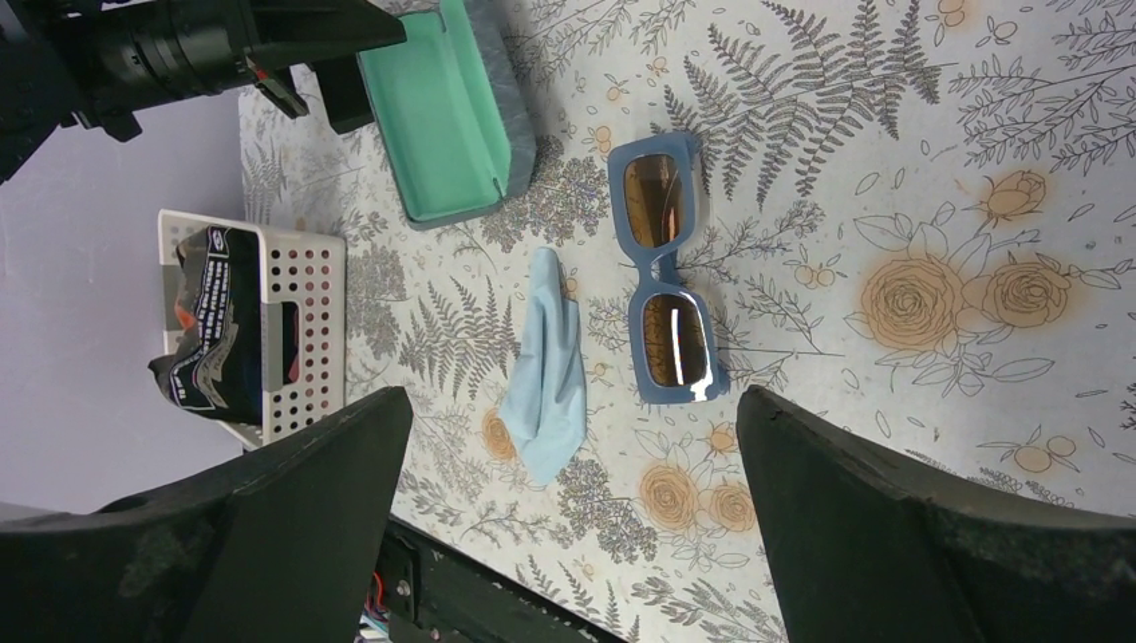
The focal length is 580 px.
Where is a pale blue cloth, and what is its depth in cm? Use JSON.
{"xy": [547, 390], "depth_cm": 38.6}
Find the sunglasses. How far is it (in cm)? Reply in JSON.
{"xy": [666, 275], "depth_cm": 31.5}
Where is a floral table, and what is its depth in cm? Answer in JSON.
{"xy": [938, 161], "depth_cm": 24.4}
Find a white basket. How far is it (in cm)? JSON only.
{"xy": [303, 322], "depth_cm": 53.3}
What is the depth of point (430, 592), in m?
0.516
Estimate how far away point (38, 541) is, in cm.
4.8
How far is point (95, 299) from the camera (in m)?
0.640
